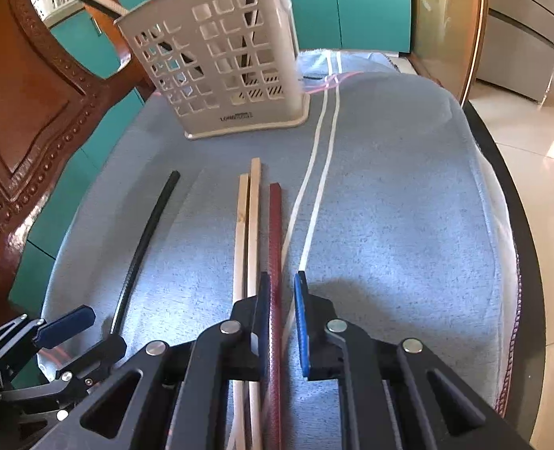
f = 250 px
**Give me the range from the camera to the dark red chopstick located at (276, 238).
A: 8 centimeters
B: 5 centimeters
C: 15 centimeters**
C

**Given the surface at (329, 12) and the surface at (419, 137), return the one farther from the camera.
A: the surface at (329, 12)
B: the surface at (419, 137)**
A

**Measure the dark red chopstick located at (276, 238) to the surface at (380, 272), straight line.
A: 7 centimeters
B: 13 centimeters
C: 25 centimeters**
A

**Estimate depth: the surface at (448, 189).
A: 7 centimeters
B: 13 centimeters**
B

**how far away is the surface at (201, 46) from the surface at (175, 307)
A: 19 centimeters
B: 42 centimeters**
A

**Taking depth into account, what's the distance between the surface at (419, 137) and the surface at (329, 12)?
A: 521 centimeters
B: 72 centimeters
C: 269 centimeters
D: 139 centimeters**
D

